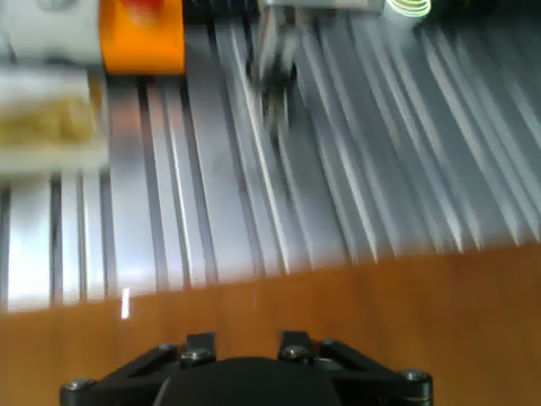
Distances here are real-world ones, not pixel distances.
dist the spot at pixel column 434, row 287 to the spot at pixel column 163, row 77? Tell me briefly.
The distance is about 0.303 meters.

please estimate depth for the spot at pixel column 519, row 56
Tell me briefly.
Estimated at 0.527 meters.

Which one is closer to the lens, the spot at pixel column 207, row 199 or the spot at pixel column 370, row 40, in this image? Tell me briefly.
I'd say the spot at pixel column 207, row 199.

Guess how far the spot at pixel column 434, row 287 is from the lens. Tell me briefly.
Approximately 0.426 meters.

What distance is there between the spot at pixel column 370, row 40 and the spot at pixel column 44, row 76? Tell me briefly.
Around 0.309 meters.

